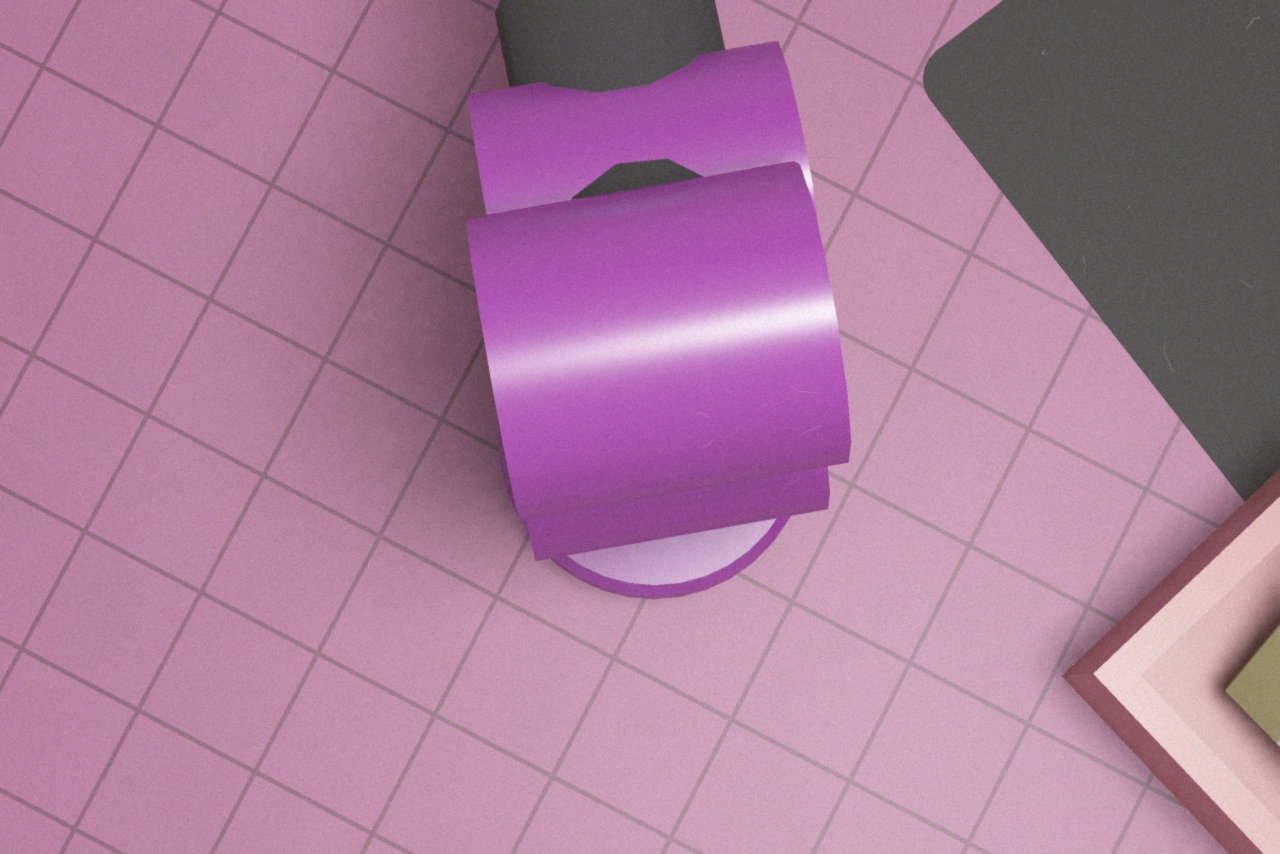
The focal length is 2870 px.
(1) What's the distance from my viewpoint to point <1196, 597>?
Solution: 999mm.
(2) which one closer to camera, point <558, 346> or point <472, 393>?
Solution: Point <558, 346>.
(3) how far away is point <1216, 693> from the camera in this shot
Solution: 1068mm.
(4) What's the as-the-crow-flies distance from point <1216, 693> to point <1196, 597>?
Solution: 82mm.
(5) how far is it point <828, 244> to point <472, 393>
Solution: 146mm.
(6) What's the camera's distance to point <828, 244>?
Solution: 1087mm.
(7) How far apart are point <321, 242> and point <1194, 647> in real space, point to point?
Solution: 362mm.
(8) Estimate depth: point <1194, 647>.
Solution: 1069mm.
